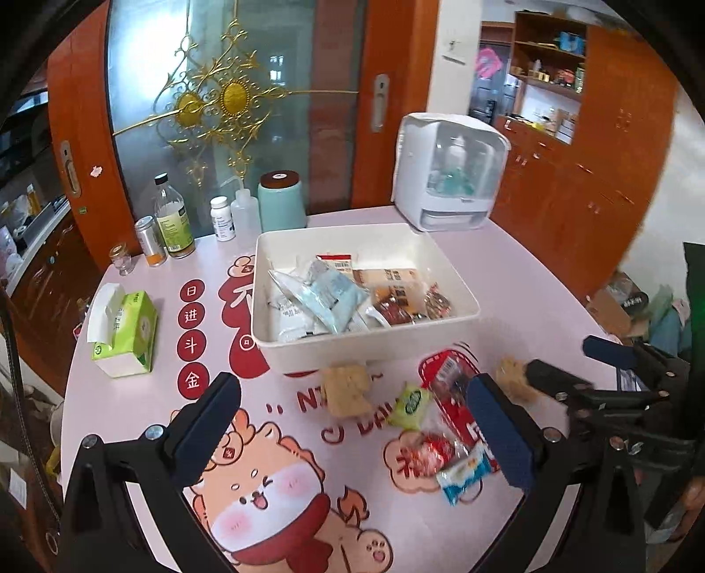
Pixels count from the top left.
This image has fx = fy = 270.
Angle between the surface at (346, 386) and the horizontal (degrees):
8 degrees
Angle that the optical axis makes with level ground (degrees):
43 degrees
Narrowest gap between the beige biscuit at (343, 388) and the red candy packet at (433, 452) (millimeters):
66 millimetres
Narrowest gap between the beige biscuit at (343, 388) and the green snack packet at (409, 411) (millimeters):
25 millimetres
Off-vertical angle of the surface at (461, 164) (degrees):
16 degrees
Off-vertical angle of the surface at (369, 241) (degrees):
3 degrees
